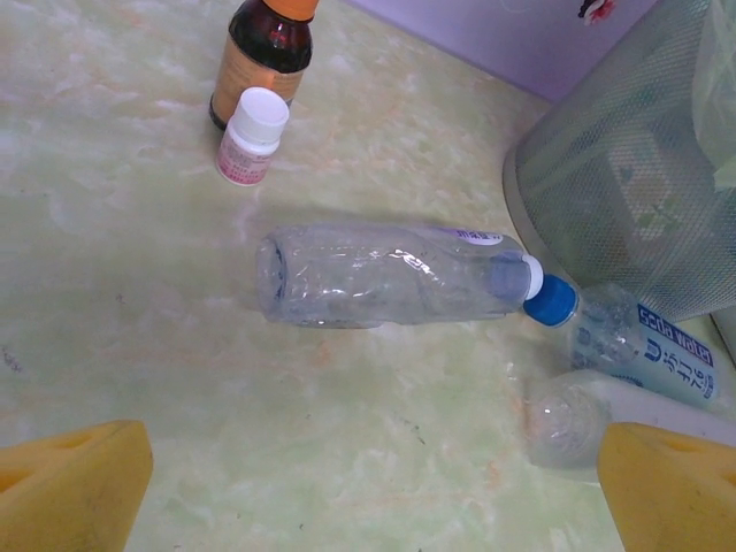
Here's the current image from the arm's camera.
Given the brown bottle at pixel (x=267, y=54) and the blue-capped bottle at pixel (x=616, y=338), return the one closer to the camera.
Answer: brown bottle
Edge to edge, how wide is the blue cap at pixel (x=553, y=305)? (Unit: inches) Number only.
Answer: 0.9
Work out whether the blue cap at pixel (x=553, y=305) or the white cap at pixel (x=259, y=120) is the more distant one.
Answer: blue cap
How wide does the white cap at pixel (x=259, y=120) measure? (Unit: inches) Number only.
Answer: 0.9
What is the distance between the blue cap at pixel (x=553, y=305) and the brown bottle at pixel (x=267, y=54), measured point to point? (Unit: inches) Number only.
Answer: 8.8
